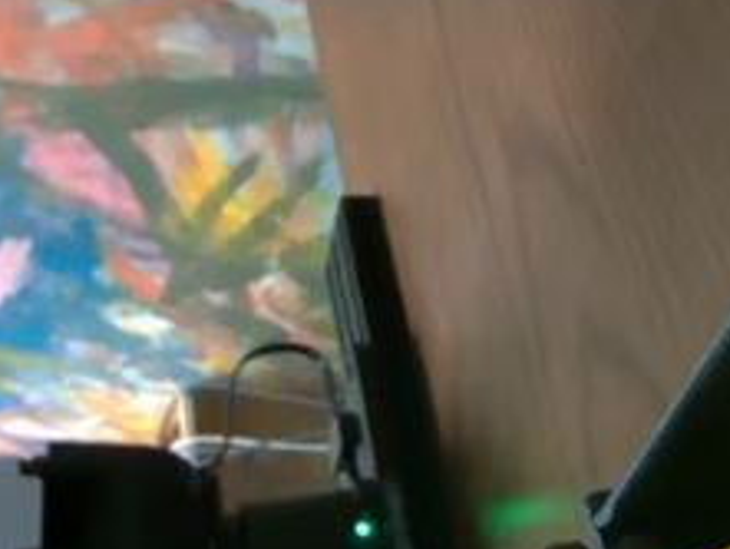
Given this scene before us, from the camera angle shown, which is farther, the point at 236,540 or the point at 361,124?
the point at 361,124

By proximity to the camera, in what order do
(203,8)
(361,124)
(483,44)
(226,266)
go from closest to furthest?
(483,44) → (361,124) → (203,8) → (226,266)

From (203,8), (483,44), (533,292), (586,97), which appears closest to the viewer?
(586,97)

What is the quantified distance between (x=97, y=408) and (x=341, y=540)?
4.733 feet

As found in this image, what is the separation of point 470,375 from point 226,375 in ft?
4.670

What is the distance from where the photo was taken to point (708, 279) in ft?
0.850

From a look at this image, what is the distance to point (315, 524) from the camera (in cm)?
48.1

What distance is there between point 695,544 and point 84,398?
1.763 meters

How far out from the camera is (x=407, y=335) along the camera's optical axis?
542mm

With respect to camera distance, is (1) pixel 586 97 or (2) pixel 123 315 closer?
(1) pixel 586 97

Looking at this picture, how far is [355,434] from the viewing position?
525mm

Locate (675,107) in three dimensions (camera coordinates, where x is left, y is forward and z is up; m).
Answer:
(-0.082, 0.275, 0.044)

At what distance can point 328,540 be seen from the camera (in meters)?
0.477

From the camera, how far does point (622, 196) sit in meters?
0.305

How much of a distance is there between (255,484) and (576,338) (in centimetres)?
22.3

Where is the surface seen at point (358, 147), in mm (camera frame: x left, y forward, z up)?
(1, 646, 75)

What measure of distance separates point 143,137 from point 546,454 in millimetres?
1108

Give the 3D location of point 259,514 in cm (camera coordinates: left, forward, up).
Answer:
(4.2, 48.2, -10.2)

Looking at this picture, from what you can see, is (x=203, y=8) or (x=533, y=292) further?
(x=203, y=8)

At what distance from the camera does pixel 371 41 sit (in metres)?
0.615

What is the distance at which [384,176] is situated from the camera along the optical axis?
0.583 m

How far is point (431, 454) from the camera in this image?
1.633ft

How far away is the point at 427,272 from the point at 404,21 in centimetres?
13.1
